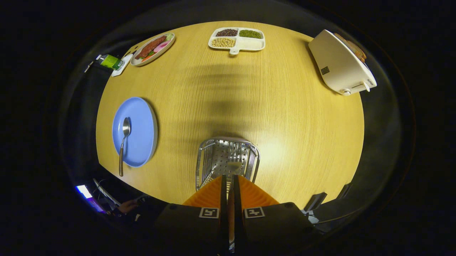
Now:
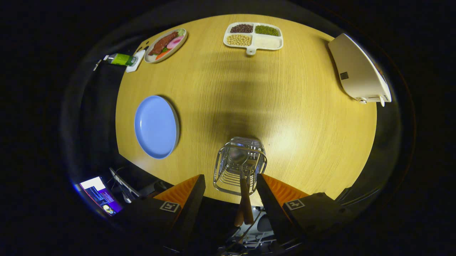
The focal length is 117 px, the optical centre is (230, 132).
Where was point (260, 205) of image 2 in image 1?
hidden
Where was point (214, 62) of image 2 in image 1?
[197, 64]
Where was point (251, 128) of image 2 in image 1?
[236, 128]
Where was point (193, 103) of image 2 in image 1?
[173, 104]
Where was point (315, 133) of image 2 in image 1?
[304, 129]
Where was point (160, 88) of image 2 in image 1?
[142, 90]
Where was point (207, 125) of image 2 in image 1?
[187, 127]
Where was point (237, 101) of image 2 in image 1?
[219, 100]
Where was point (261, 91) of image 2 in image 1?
[244, 89]
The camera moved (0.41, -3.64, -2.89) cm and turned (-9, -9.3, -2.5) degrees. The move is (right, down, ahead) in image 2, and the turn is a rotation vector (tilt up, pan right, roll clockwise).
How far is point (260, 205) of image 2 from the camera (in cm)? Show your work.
Match in image 1: hidden, so can't triangulate
Estimated depth ≈ 28.8 cm
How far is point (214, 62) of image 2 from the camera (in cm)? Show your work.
Match in image 1: (197, 64)
Lens distortion: too large to triangulate
Estimated depth ≈ 24.9 cm
